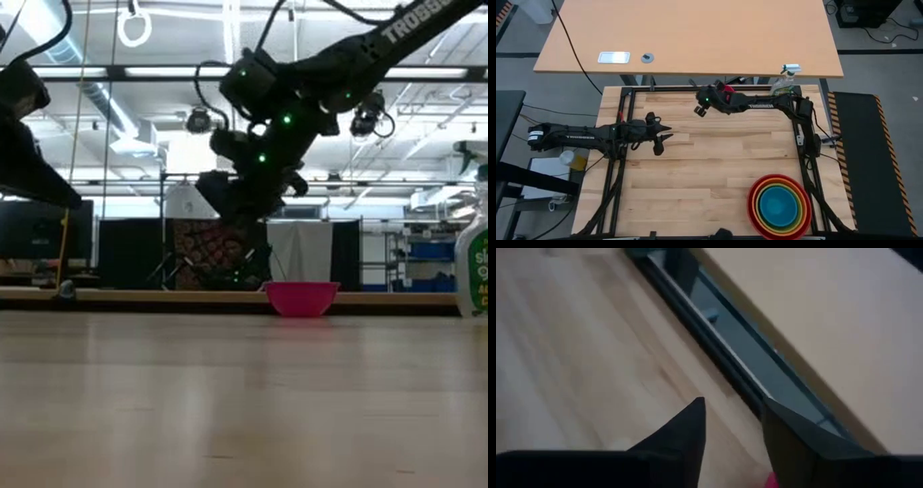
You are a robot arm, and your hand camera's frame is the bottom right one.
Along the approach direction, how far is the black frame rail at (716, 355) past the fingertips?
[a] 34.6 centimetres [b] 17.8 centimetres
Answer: b
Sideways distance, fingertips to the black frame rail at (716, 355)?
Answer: Left: 0.3 centimetres.
